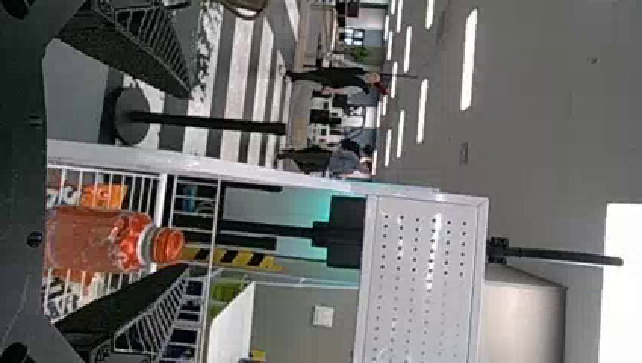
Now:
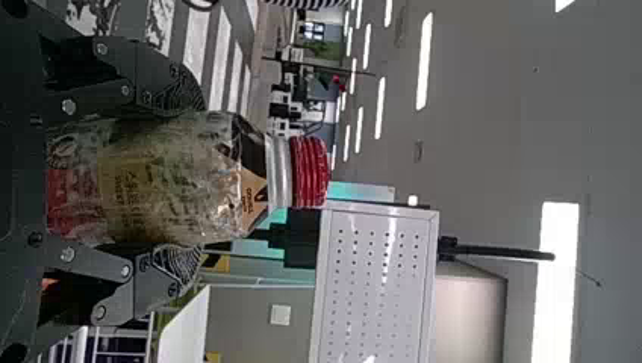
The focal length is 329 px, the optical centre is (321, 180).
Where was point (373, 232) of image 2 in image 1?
[419, 218]
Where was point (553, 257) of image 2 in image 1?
[621, 262]
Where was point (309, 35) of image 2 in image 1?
[349, 41]
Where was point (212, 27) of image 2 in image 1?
[256, 37]
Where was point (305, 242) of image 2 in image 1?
[347, 241]
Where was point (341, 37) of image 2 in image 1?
[381, 41]
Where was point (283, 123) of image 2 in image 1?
[324, 129]
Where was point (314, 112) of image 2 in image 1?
[354, 118]
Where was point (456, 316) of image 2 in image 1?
[508, 325]
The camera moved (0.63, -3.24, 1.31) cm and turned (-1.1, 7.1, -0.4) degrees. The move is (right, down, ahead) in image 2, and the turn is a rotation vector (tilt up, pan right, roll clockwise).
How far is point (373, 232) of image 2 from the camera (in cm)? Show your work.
Same point in image 1: (419, 218)
Lens distortion: small
Corrected for the turn = (419, 218) rotated by (1.1, -7.1, 0.4) degrees = (376, 211)
Disparity in y = 211 - 232 = -21 px
Pixels from centre = 211 - 180 = 31 px
Depth = (focal length · move down - pixels from centre · move ahead) / disparity = (329 · (-3.24) - 31 · 1.31) / (-21) = (-1065.96 - 40.61) / (-21) = -1106.57 / (-21) = 52.7 cm
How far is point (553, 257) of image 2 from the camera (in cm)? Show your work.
Same point in image 1: (621, 262)
Lens distortion: small
Corrected for the turn = (621, 262) rotated by (1.1, -7.1, 0.4) degrees = (552, 250)
Disparity in y = 250 - 257 = -7 px, too small to triangulate
Estimated depth ≈ 150.1 cm
